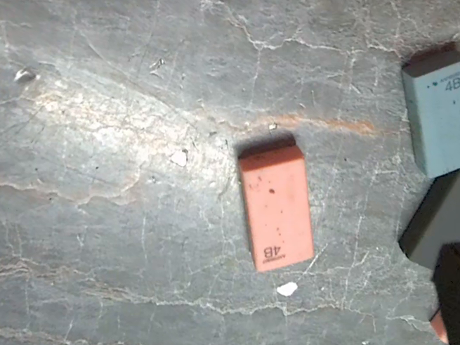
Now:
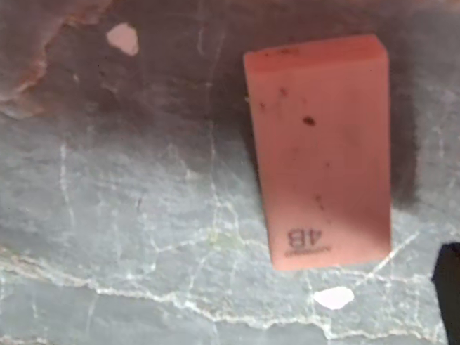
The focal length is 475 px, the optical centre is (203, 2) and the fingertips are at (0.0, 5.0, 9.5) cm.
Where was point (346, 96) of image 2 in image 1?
[288, 177]
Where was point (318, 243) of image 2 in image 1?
[279, 253]
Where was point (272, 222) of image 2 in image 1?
[254, 246]
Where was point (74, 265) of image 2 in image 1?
[145, 289]
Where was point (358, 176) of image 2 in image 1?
[296, 216]
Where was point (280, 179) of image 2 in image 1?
[258, 221]
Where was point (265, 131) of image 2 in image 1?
[251, 198]
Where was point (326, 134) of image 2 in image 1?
[280, 196]
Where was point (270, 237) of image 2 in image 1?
[253, 255]
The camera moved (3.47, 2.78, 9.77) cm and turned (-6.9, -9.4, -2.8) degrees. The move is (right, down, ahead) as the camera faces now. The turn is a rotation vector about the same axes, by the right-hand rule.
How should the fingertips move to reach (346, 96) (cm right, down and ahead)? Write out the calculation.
Same point in image 1: (288, 177)
Lens distortion: small, but non-square pixels can throw off triangulation
Depth ~ 8.4 cm
Right of the camera = (x - centre x) * depth / focal length = (346 - 203) * 8.4 / 475 = 2.5 cm
Down from the camera = (y - centre y) * depth / focal length = (96 - 2) * 8.4 / 475 = 1.7 cm
Offset = (right, down, depth) - fingertips = (2.5, 1.7, 8.4) - (0.0, 5.0, 9.5) = (2.5, -3.3, -1.1) cm
Between the fingers? no
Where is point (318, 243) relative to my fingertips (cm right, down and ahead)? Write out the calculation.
Same point in image 1: (279, 253)
Lens distortion: small, but non-square pixels can throw off triangulation
Depth ~ 9.6 cm
Right of the camera ~ 2.3 cm
Down from the camera ~ 4.6 cm
Offset = (right, down, depth) - fingertips = (2.3, 4.6, 9.6) - (0.0, 5.0, 9.5) = (2.3, -0.4, 0.1) cm
Between the fingers? maybe
